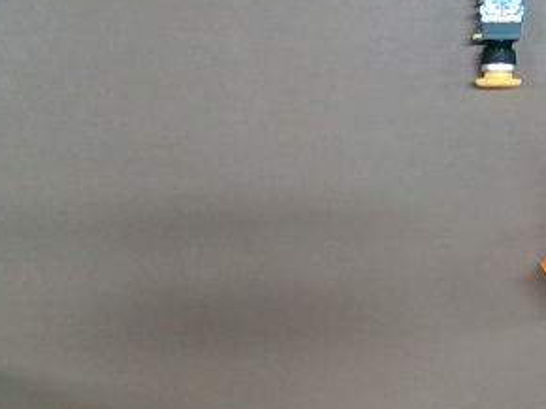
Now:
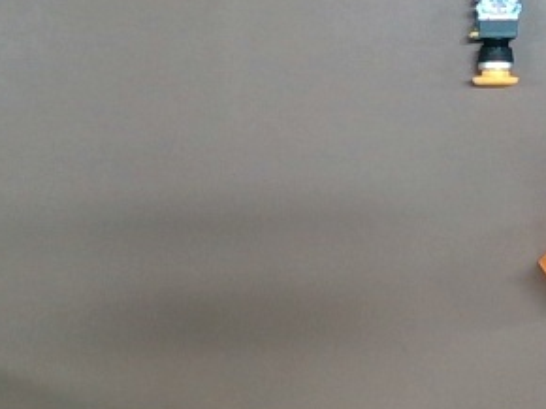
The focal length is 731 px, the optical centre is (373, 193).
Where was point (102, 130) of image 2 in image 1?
[104, 130]
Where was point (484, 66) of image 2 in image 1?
[487, 68]
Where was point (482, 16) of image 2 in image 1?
[486, 18]
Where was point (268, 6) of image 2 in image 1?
[271, 7]
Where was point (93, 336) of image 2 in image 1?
[94, 336]
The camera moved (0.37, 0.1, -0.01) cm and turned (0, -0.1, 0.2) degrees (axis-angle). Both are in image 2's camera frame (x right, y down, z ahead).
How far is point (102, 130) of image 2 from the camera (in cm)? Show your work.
Same point in image 1: (104, 130)
Lens distortion: small
Without the rotation = (104, 130) rotated by (0, 0.1, -0.2) degrees = (105, 131)
Disparity in x = 105 - 102 = 3 px, too small to triangulate
Depth by eye ≈ 65.2 cm
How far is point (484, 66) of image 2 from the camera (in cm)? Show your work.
Same point in image 1: (487, 68)
Lens distortion: small
Without the rotation = (487, 68) rotated by (0, 0.1, -0.2) degrees = (488, 68)
Disparity in x = 488 - 484 = 4 px, too small to triangulate
Depth by eye ≈ 60.4 cm
